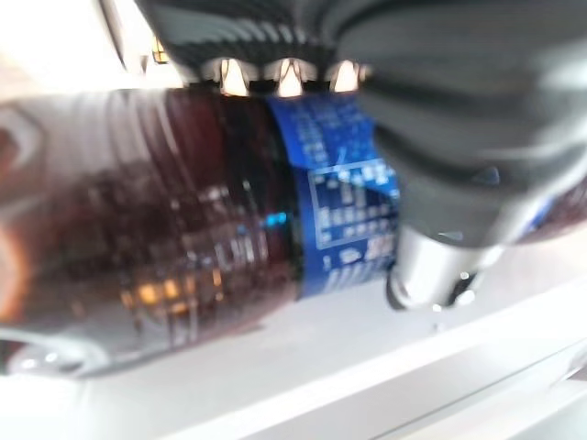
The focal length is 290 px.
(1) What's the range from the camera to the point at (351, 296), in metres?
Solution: 0.137 m
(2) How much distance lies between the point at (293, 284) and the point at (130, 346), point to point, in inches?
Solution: 1.6 in
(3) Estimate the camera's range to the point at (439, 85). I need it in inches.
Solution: 1.7 in
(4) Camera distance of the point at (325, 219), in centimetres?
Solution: 6.9 cm
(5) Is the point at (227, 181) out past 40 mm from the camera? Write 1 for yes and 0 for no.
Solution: 1
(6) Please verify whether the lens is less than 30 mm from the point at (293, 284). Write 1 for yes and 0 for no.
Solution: 0
